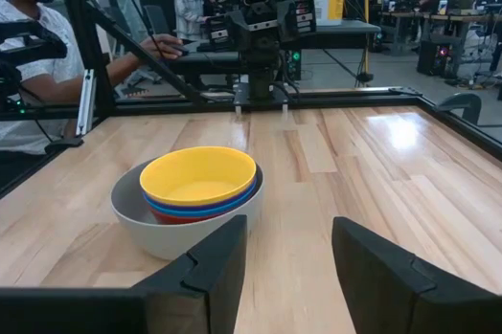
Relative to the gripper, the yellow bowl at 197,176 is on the left.
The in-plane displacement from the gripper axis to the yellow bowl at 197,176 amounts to 0.091 m to the left and 0.075 m down.
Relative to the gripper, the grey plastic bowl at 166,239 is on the left.
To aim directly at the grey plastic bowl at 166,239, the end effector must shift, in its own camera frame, down.
